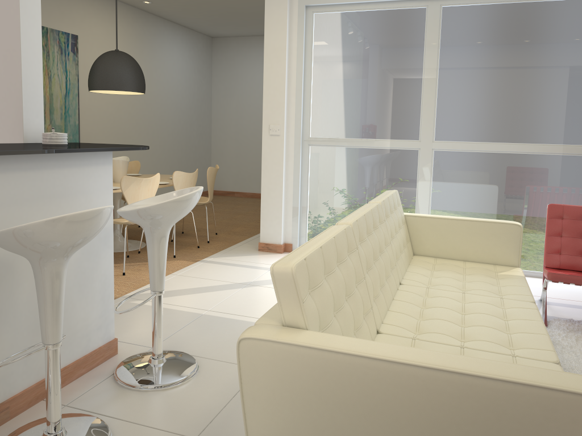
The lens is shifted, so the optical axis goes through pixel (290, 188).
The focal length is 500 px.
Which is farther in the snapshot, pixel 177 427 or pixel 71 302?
pixel 71 302

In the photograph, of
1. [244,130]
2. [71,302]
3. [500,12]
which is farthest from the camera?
[244,130]

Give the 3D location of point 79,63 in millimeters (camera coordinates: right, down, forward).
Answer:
(-2840, -1679, 6749)

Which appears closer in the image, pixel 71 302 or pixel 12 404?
pixel 12 404

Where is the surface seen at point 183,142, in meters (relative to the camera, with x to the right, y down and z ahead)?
(-1.99, -0.86, 9.35)

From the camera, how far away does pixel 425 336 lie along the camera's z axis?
2195mm

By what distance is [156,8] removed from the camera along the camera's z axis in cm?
787

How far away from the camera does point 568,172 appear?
15.3 ft

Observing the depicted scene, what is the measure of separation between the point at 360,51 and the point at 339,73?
304mm

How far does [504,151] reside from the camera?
482 centimetres

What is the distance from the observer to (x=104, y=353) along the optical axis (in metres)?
2.84

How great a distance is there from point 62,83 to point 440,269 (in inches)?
211

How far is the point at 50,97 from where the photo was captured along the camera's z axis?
20.6 feet

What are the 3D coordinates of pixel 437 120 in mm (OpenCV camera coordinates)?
(1459, -673, 4998)

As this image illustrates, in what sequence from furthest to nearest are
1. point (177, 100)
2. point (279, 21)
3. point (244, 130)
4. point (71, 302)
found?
point (244, 130)
point (177, 100)
point (279, 21)
point (71, 302)

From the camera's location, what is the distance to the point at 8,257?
86.8 inches

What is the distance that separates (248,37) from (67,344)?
8227 mm

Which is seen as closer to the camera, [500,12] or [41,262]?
[41,262]

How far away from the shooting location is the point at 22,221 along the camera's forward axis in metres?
2.26

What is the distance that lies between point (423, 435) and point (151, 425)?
4.67 feet

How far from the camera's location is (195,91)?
9.63 meters

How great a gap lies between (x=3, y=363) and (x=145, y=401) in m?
0.75

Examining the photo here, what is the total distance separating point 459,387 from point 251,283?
3256 millimetres
